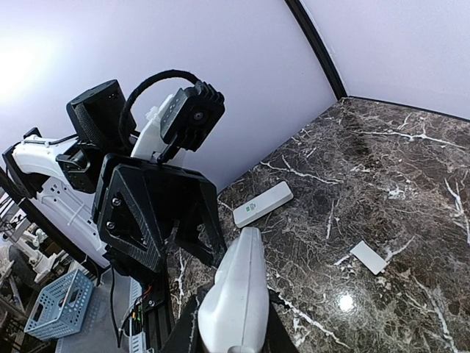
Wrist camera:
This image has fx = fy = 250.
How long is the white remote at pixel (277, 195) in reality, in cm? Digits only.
13.6

